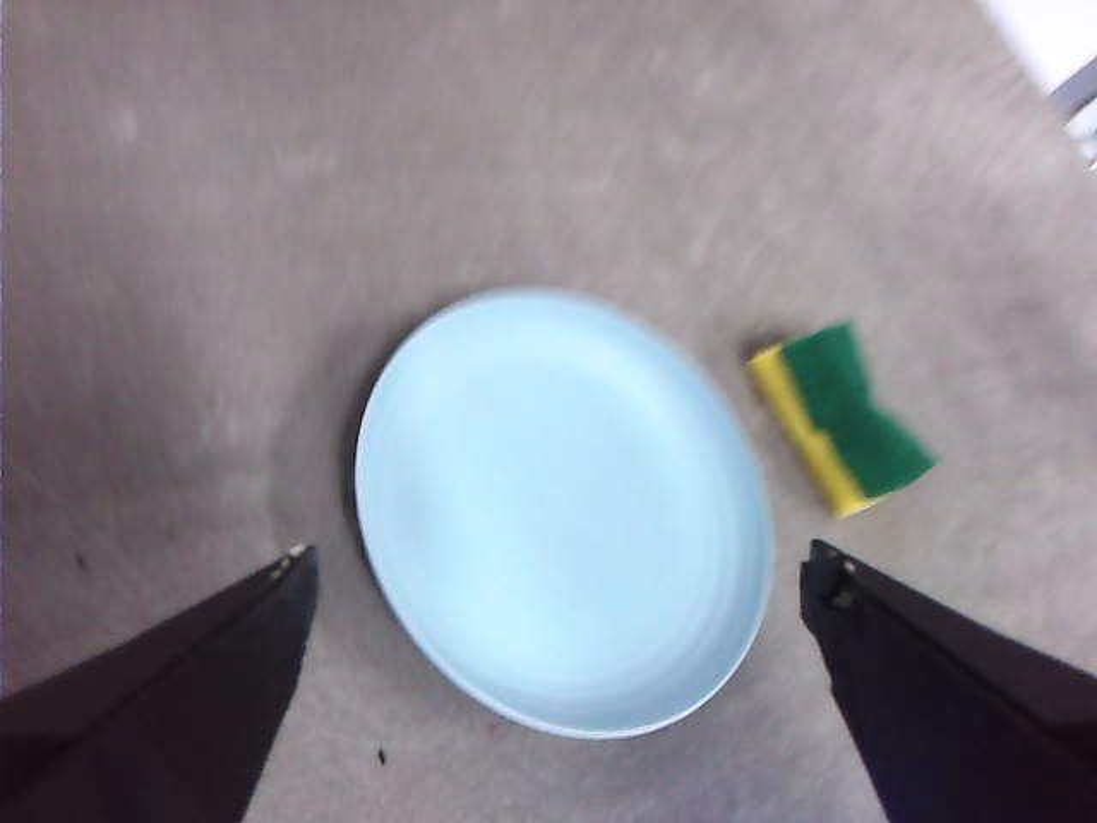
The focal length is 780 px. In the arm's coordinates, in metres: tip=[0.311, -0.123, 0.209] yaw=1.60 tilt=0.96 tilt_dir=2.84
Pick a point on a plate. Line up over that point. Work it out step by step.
Plate: at (566, 510)
Spot straight below the gripper: (330, 748)
Offset right in the picture ≈ 0.090 m
Offset up in the picture ≈ 0.105 m
Picture right, in the arm's axes = (cos(yaw), sin(yaw)) = (cos(1.60), sin(1.60)) = (-0.029, 1.000)
Picture up, in the arm's axes = (-sin(yaw), cos(yaw)) = (-1.000, -0.029)
Move = offset right * picture right + offset up * picture up = 0.090 * (-0.029, 1.000) + 0.105 * (-1.000, -0.029) = (-0.108, 0.087) m
Goal = tip + move = (0.311, -0.123) + (-0.108, 0.087) = (0.203, -0.036) m
Distance to move = sqrt((-0.108)^2 + 0.087^2) = 0.139 m
Already lined up (within 0.02 m)? 0.139 >= 0.02, so no
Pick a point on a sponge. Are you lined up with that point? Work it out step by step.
Sponge: at (863, 455)
Spot straight below the gripper: (330, 748)
Offset right in the picture ≈ 0.263 m
Offset up in the picture ≈ 0.161 m
Picture right, in the arm's axes = (cos(yaw), sin(yaw)) = (cos(1.60), sin(1.60)) = (-0.029, 1.000)
Picture up, in the arm's axes = (-sin(yaw), cos(yaw)) = (-1.000, -0.029)
Move = offset right * picture right + offset up * picture up = 0.263 * (-0.029, 1.000) + 0.161 * (-1.000, -0.029) = (-0.169, 0.258) m
Goal = tip + move = (0.311, -0.123) + (-0.169, 0.258) = (0.142, 0.135) m
Distance to move = sqrt((-0.169)^2 + 0.258^2) = 0.308 m
Lined up (within 0.02 m)? 0.308 >= 0.02, so no
